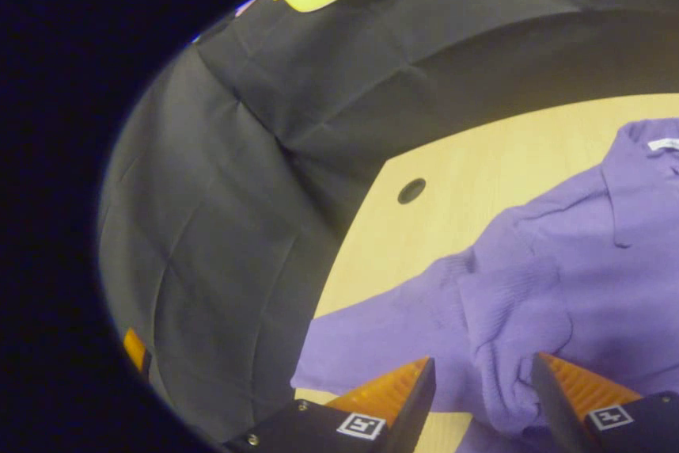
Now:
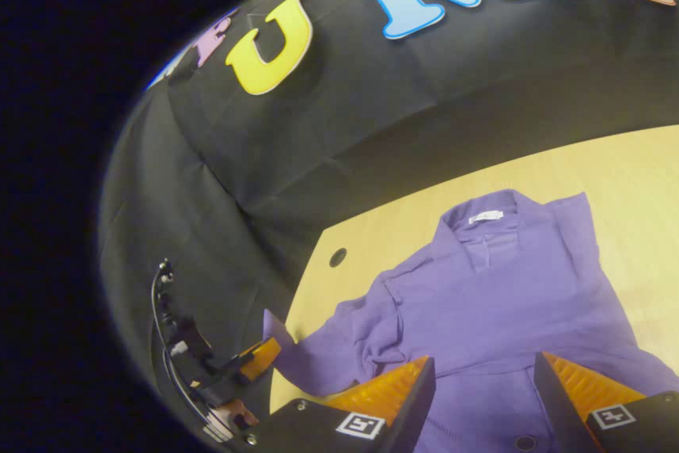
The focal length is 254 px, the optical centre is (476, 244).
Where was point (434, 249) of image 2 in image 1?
[611, 177]
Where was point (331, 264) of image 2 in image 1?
[401, 200]
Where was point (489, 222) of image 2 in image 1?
[677, 152]
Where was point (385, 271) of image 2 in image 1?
[511, 208]
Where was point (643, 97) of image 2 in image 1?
out of view
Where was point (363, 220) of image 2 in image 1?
[450, 146]
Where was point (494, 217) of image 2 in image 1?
out of view
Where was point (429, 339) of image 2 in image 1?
[628, 335]
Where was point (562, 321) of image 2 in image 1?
out of view
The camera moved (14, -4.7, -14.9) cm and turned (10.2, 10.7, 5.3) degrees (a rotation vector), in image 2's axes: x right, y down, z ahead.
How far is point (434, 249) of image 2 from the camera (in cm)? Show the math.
Match in image 1: (611, 177)
Lens distortion: too large to triangulate
Depth ≈ 37.8 cm
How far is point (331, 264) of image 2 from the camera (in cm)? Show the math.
Match in image 1: (401, 200)
Lens distortion: too large to triangulate
Depth ≈ 52.1 cm
